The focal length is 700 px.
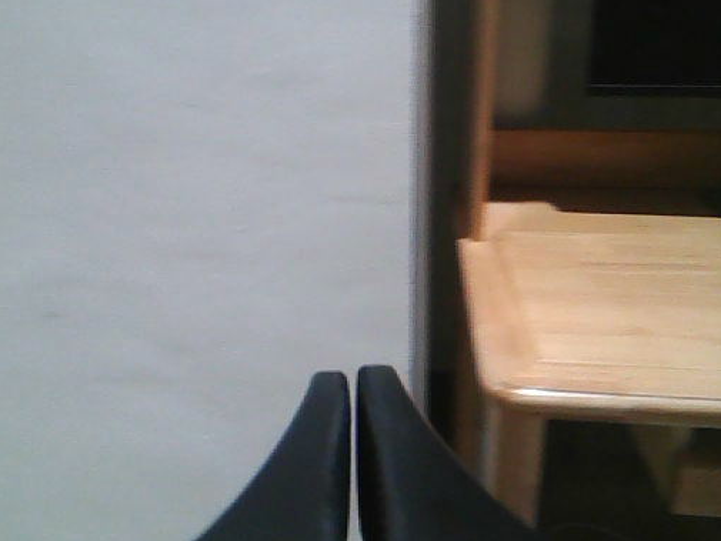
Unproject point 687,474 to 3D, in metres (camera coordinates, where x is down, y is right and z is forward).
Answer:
(0.154, 0.247, 0.554)

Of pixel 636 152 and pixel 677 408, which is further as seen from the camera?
pixel 636 152

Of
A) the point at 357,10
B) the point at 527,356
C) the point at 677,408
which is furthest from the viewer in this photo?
the point at 357,10

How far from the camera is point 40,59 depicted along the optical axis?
2.441 feet

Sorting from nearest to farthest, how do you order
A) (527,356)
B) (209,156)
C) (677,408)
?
(677,408)
(527,356)
(209,156)

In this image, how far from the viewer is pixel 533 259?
0.764 meters

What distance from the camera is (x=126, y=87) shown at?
2.484 feet

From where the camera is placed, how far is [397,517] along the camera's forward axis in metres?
0.077

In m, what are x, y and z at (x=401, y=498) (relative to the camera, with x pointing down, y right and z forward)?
(0.025, 0.005, 0.081)

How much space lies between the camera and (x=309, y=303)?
802mm

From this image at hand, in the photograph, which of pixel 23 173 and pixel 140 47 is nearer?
pixel 140 47

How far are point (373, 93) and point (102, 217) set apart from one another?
1.090 feet

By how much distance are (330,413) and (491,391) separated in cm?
45.4

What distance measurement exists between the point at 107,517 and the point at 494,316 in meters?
0.590

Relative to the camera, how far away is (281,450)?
0.295 feet

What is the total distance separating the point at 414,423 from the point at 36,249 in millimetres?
763

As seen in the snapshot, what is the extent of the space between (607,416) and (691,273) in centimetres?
26.6

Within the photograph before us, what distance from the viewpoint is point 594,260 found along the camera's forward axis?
29.59 inches

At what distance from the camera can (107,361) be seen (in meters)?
0.844

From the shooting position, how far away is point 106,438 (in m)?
0.884

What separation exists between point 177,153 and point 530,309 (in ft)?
1.387

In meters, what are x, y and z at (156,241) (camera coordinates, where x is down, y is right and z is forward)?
(-0.031, -0.221, 0.764)

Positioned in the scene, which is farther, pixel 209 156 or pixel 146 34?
pixel 209 156
